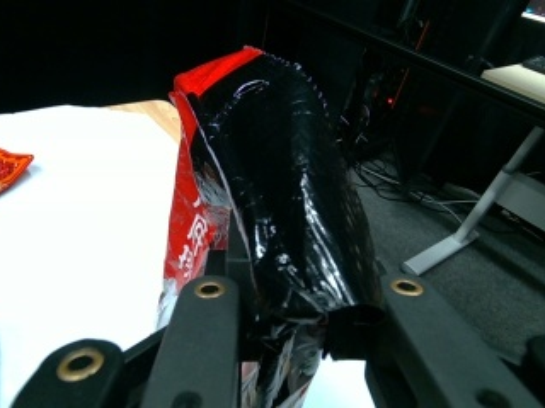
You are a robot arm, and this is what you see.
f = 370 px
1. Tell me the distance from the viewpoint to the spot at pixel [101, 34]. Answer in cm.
114.7 centimetres
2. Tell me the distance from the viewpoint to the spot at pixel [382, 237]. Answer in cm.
157.5 centimetres
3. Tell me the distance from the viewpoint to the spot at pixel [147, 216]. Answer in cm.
42.4 centimetres
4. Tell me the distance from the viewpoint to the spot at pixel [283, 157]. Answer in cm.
8.4 centimetres
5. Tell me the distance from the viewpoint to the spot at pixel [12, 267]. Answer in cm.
33.2 centimetres
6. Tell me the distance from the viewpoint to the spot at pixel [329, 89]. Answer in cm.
160.6 centimetres
